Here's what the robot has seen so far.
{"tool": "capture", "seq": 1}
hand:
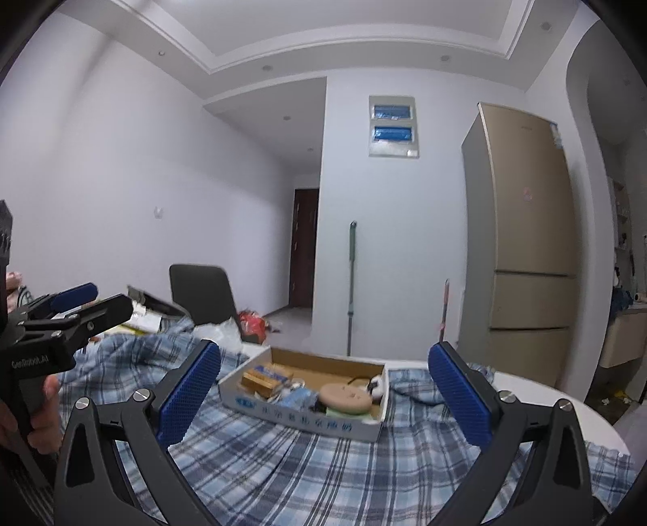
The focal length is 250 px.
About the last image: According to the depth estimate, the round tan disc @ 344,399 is thirty-two centimetres from the camera.
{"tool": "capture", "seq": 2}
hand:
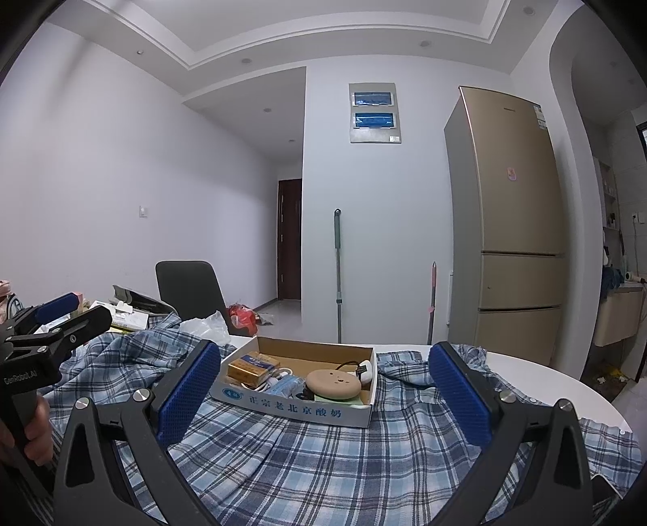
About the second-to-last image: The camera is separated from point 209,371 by nine centimetres.
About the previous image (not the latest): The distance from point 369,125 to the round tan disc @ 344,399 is one hundred sixty-five centimetres.
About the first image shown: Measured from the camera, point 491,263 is ninety-two centimetres away.
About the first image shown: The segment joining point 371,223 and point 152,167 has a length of one hundred seventy-one centimetres.
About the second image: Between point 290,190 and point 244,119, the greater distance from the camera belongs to point 290,190.
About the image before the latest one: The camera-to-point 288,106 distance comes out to two hundred five centimetres.
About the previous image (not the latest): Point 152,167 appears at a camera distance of one hundred forty-nine centimetres.
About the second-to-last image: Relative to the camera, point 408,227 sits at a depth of one hundred forty-three centimetres.
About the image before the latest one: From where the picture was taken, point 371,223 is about one hundred forty-nine centimetres away.
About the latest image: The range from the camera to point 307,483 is eighteen centimetres.
